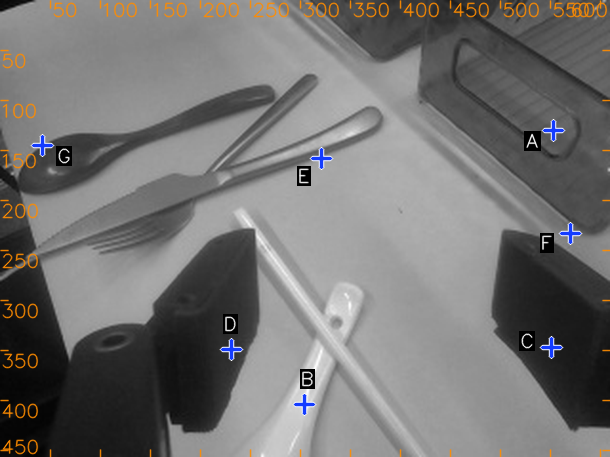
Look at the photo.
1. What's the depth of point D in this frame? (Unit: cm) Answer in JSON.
{"value_cm": 8.3}
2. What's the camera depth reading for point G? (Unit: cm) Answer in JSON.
{"value_cm": 29.3}
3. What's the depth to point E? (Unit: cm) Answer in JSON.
{"value_cm": 26.8}
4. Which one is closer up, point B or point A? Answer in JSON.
{"value": "point B"}
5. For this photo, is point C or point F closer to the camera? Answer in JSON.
{"value": "point C"}
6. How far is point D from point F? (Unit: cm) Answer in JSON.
{"value_cm": 20.8}
